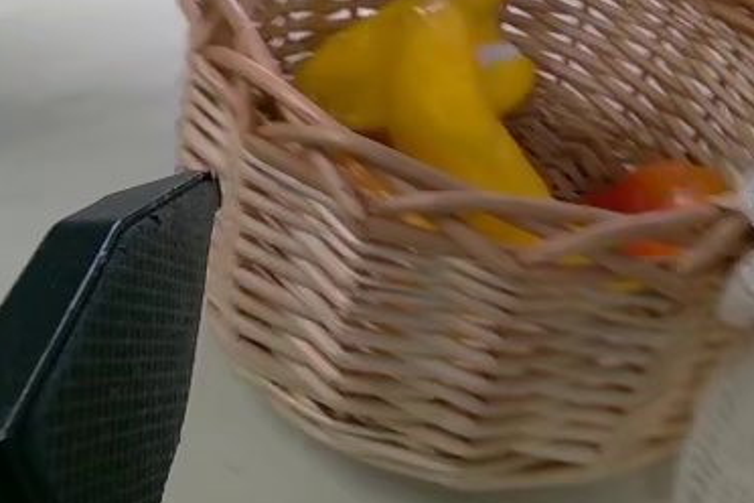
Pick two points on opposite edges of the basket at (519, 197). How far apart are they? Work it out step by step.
Real size ≈ 13.4 cm
Edges: (182, 106), (736, 256)
Size in the image = √((736 - 182)² + (256 - 106)²) = 574 px
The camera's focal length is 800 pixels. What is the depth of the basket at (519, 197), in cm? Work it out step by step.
Depth = focal length × real size / size in the image = 800 × 13.4 / 574 = 18.7 cm
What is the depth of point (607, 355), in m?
0.17
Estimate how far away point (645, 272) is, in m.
0.16
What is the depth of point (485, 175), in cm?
23.5
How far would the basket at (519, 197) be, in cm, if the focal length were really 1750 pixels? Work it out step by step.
Depth = focal length × real size / size in the image = 1750 × 13.4 / 574 = 40.9 cm
